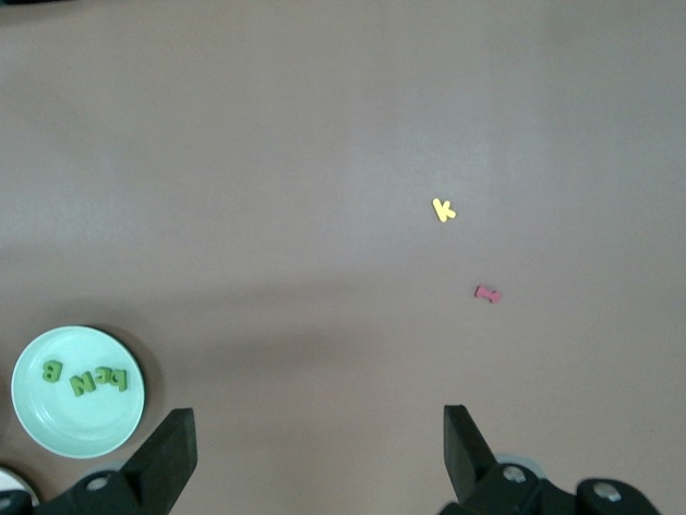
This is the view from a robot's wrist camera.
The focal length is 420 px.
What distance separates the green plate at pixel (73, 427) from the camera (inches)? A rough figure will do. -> Around 25 in.
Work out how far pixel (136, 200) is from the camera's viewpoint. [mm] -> Around 620 mm.
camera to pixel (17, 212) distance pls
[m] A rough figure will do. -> It's 0.63 m away.
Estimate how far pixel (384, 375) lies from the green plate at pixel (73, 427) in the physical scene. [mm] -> 481 mm or so.
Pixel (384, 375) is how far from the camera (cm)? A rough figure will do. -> It's 62 cm away.
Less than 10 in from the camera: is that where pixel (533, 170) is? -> No.
